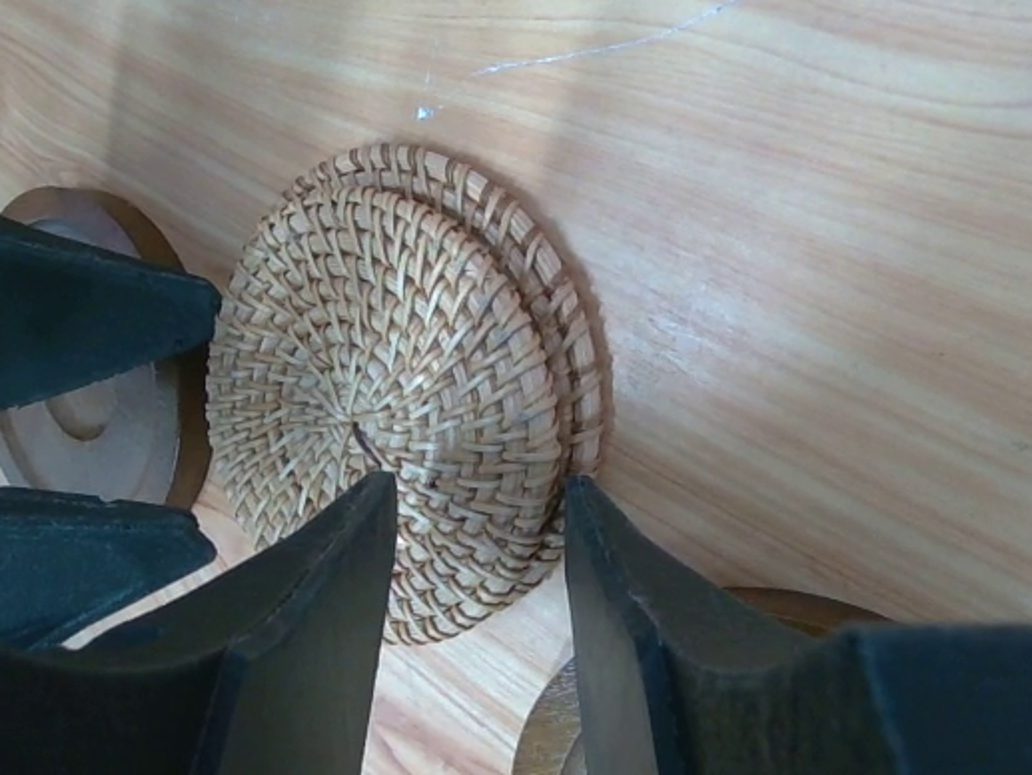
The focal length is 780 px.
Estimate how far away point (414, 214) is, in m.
0.152
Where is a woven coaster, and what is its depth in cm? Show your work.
Location: (378, 342)
Opposite edges: (352, 189), (414, 642)
Span in the image = √((414 − 352)² + (642 − 189)²) = 457 px
True span ≈ 9.6 cm
Distance = focal length × true span ÷ span in the image = 780 × 9.6 ÷ 457 = 16.4 cm
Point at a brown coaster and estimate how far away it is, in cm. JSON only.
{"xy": [120, 438], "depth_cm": 22.3}
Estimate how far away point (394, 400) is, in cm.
16.1
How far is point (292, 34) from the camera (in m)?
0.178
